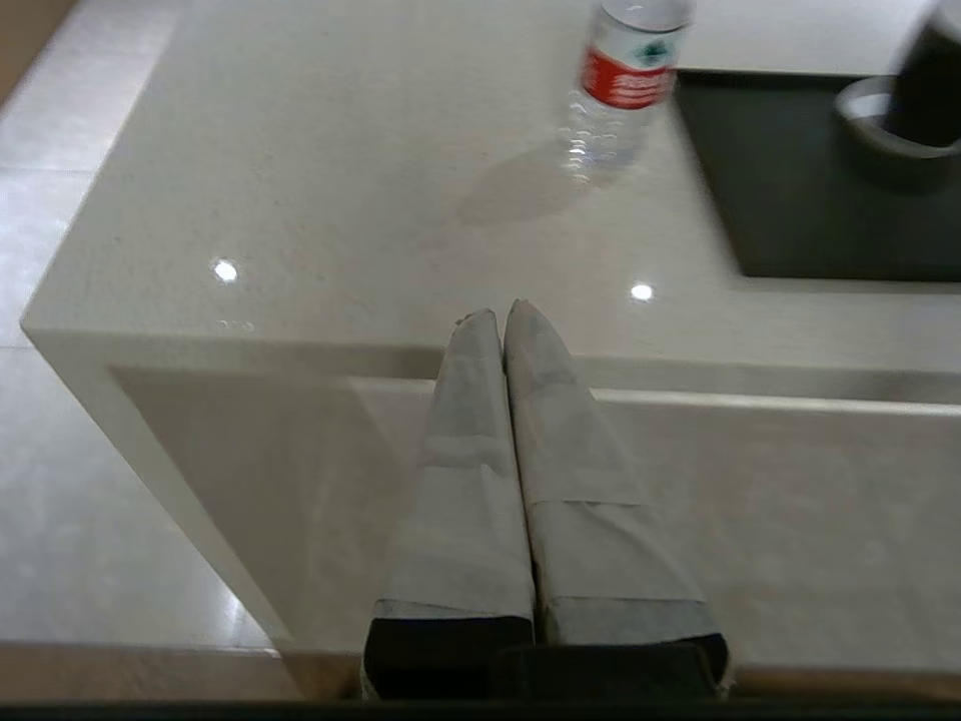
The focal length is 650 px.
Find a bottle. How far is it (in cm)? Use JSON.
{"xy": [612, 113], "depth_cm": 46.6}
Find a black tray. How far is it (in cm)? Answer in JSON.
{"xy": [816, 223], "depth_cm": 47.7}
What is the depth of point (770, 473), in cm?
129.1
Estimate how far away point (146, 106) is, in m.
0.53
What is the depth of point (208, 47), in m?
0.59
